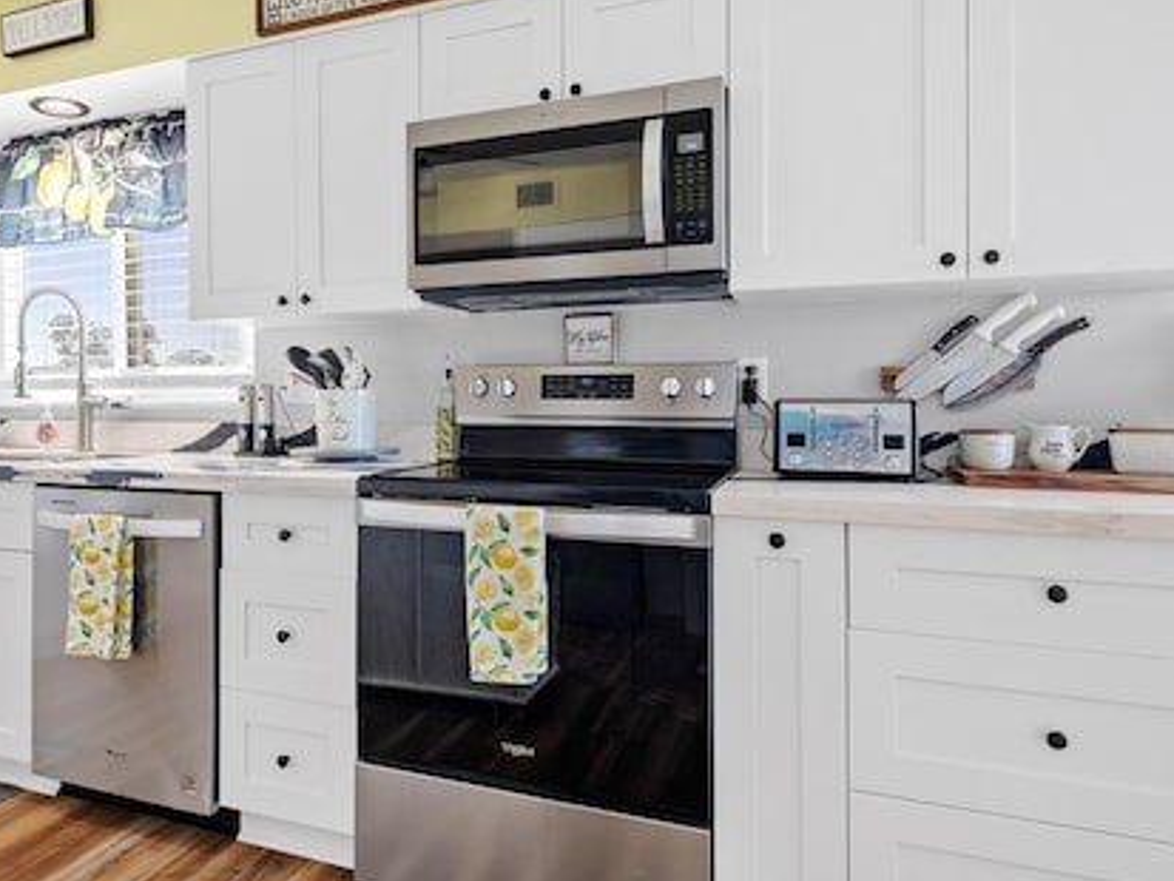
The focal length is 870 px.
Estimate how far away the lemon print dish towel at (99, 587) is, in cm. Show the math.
Opposite edges: (100, 513), (99, 660)
Physical size ~ 37.7 cm
Size in the image = sqrt((100 - 99)**2 + (660 - 513)**2) = 147 px
Depth = focal length * physical size / size in the image = 870 * 37.7 / 147 = 223.1 cm
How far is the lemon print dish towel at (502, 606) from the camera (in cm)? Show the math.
Opposite edges: (507, 505), (506, 686)
Physical size ~ 37.6 cm
Size in the image = sqrt((507 - 506)**2 + (686 - 505)**2) = 181 px
Depth = focal length * physical size / size in the image = 870 * 37.6 / 181 = 180.7 cm
